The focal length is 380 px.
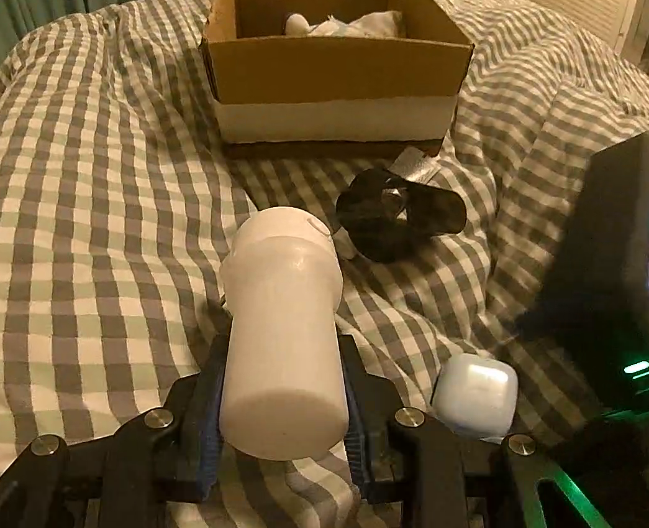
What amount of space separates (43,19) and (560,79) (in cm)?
238.1

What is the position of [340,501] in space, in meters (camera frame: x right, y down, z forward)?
(0.008, 0.086, 0.120)

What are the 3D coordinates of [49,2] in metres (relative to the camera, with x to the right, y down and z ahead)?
(-1.476, -1.456, 1.324)

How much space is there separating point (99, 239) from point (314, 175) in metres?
0.176

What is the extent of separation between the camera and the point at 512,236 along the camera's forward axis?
0.248 meters

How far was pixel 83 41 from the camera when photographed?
0.269 m

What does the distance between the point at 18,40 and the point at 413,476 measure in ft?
8.011

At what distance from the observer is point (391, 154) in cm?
30.4

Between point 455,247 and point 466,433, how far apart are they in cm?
12.4

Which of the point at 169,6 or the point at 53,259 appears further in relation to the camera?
the point at 169,6

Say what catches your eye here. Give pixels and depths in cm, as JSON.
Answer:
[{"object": "open cardboard box", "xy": [335, 72], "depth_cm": 23.3}, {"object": "white bottle", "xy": [280, 328], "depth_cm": 9.9}, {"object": "checked bedcover", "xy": [78, 196], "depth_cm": 16.6}]

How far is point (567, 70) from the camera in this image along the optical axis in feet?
1.148

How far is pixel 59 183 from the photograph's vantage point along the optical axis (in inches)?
6.37

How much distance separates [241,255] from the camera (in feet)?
0.421

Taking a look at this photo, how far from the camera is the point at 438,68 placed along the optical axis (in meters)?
0.232

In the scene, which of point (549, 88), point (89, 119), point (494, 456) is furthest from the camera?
point (549, 88)

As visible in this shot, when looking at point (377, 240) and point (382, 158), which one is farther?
point (382, 158)

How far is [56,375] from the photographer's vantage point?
10.3cm
